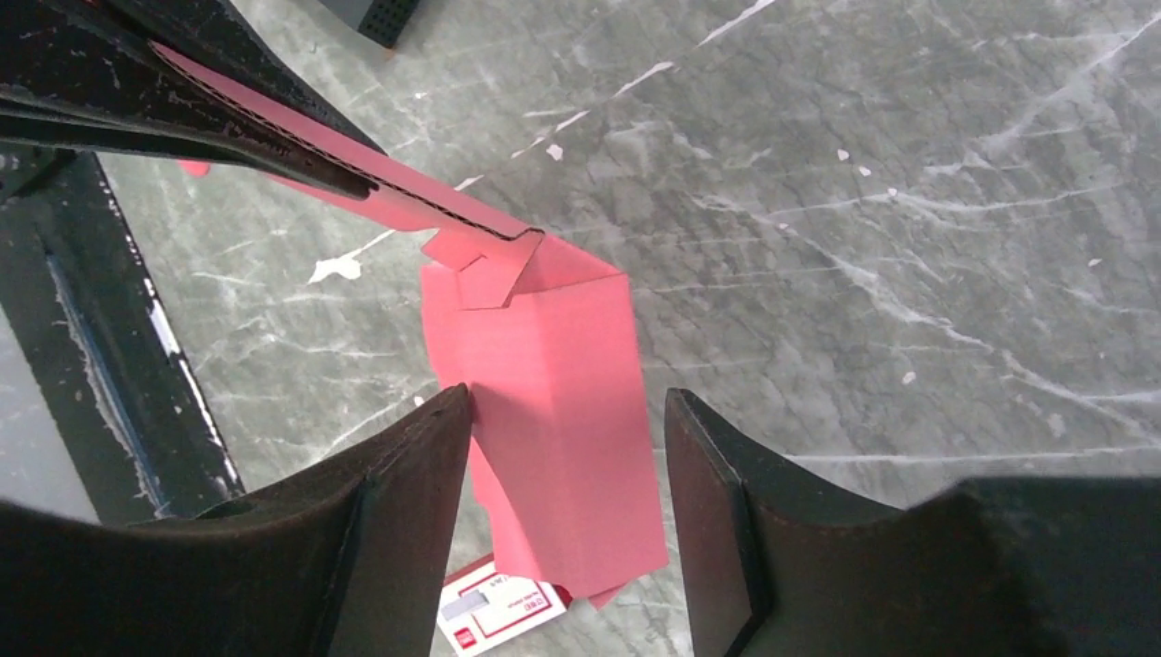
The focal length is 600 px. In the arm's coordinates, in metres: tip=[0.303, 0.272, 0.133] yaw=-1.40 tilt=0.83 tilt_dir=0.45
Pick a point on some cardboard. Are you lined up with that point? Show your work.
Cardboard: at (530, 331)
Going straight down, the gripper lands at: (568, 400)
Error right in the picture ≈ -0.004 m
Error up in the picture ≈ 0.019 m
Picture right, in the arm's axes = (cos(yaw), sin(yaw)) = (cos(-1.40), sin(-1.40)) = (0.170, -0.985)
Picture up, in the arm's axes = (-sin(yaw), cos(yaw)) = (0.985, 0.170)
Move = error right × picture right + error up × picture up = -0.004 × (0.170, -0.985) + 0.019 × (0.985, 0.170) = (0.018, 0.007) m
Target = tip + move = (0.303, 0.272) + (0.018, 0.007) = (0.321, 0.279) m
Distance to move = √(0.018² + 0.007²) = 0.019 m
Lined up (within 0.02 m)? 0.019 < 0.02, so yes
